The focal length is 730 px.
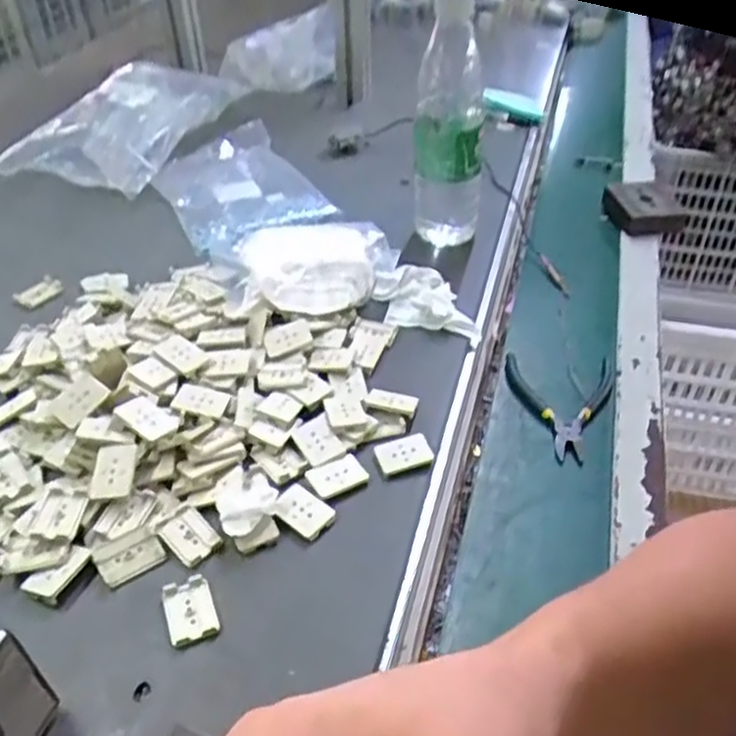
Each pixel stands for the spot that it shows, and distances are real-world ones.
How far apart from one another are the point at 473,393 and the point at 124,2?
92.62 inches

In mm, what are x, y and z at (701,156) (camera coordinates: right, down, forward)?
(692, -439, 1500)

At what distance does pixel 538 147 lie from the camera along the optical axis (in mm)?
874

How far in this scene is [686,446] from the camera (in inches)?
39.91

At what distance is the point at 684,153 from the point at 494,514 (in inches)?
49.44

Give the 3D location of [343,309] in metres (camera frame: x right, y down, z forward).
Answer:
(-0.021, -0.050, 0.625)

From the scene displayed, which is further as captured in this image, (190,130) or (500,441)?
(190,130)

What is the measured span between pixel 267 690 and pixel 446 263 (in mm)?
516

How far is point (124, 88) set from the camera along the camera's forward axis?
832mm

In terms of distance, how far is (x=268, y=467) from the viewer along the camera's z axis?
505 millimetres

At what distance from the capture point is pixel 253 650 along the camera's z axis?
1.346ft

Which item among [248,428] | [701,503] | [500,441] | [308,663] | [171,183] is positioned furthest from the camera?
[701,503]

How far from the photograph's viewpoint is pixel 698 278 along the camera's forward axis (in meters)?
1.56

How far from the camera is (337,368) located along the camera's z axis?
0.57 meters

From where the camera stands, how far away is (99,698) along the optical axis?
1.282 feet

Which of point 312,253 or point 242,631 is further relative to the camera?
point 312,253

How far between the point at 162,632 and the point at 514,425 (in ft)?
1.00

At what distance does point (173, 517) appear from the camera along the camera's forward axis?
468 millimetres

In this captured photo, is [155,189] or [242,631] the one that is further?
[155,189]

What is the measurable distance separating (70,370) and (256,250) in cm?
18.4

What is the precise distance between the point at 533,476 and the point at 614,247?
379 mm

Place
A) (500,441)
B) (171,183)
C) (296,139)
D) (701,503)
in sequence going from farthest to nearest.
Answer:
(701,503) > (296,139) > (171,183) > (500,441)

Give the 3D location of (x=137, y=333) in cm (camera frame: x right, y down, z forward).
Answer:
(-18.4, -2.7, 58.9)
